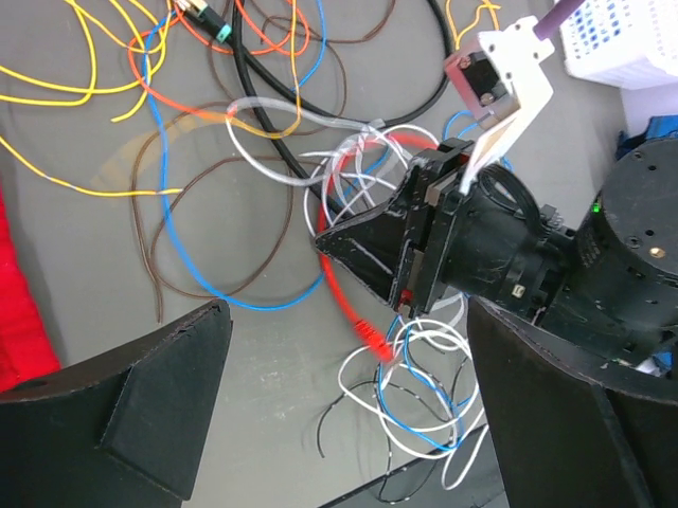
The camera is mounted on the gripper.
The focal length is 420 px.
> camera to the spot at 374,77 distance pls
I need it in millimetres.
370 mm
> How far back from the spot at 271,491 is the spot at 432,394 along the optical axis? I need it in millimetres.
85 mm
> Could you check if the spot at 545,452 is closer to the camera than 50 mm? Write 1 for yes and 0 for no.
0
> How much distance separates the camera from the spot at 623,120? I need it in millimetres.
640 mm
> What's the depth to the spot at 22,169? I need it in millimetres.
223 mm
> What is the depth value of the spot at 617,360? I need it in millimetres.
202 mm
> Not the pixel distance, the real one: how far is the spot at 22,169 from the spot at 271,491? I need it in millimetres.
244 mm
